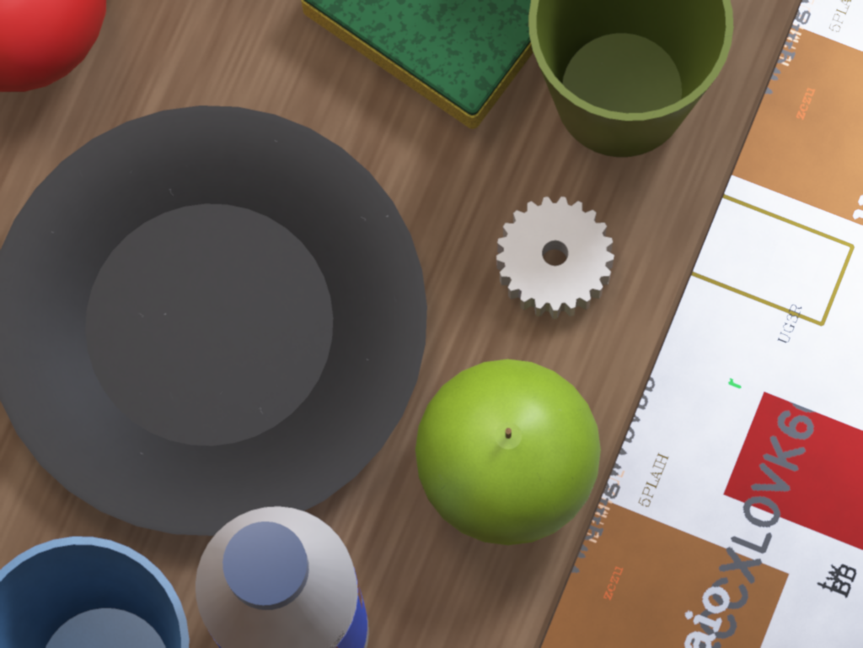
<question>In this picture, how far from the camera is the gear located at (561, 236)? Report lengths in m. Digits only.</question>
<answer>1.33</answer>
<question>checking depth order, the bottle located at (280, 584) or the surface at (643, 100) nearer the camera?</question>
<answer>bottle located at (280, 584)</answer>
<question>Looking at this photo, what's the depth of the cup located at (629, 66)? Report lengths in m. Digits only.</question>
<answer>1.35</answer>
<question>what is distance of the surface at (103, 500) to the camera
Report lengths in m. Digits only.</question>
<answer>1.30</answer>
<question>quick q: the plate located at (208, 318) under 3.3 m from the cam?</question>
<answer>Yes.</answer>
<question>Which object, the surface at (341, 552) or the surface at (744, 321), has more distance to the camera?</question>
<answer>surface at (744, 321)</answer>
